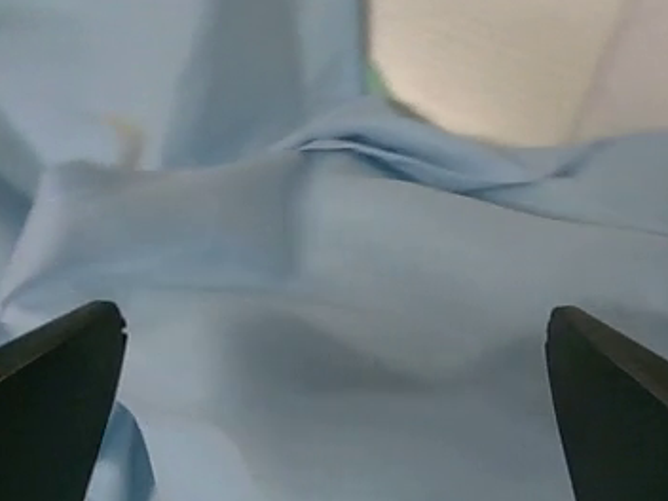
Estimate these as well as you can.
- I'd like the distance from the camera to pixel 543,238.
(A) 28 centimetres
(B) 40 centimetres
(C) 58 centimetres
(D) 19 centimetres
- (A)
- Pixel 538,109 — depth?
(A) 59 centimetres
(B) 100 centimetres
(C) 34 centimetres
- (C)
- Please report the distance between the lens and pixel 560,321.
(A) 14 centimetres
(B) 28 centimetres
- (A)
